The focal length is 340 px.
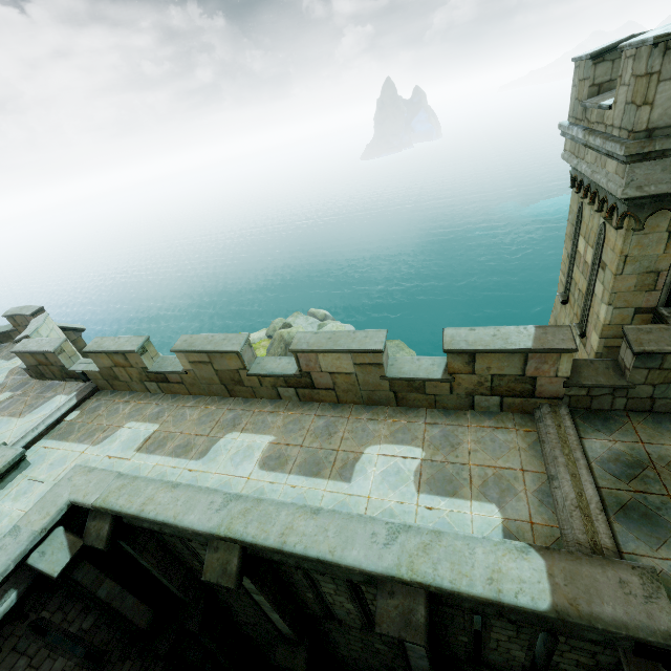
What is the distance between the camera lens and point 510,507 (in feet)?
19.0

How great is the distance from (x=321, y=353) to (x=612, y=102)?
7.12 m

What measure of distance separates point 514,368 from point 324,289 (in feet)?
243

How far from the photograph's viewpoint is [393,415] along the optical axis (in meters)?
8.08

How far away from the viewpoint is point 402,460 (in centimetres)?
701

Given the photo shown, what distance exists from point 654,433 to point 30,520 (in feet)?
40.7

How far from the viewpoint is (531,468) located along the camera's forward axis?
6285mm

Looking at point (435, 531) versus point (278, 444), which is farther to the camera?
point (278, 444)

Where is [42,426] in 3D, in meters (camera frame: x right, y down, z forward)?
(-9.14, 2.83, 10.46)

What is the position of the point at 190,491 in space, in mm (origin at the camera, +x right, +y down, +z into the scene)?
(-2947, 3160, 6809)

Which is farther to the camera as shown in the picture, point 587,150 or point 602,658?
point 587,150

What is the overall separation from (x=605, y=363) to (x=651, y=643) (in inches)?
174

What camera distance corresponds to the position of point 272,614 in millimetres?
7594

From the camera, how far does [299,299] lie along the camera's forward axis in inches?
2650

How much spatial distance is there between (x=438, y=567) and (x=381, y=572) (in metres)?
0.83

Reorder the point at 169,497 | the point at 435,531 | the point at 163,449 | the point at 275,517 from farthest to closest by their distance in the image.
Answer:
the point at 163,449, the point at 169,497, the point at 275,517, the point at 435,531

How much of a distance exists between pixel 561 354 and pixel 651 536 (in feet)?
9.62

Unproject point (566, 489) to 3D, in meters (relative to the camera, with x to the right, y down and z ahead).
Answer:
(3.78, 2.51, 5.49)

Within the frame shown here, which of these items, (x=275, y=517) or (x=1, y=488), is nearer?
(x=275, y=517)

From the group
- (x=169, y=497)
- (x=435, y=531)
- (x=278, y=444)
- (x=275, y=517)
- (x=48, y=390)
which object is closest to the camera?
(x=435, y=531)

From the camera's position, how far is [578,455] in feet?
19.4

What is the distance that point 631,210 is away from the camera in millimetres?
5656

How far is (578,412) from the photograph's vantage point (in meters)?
6.77
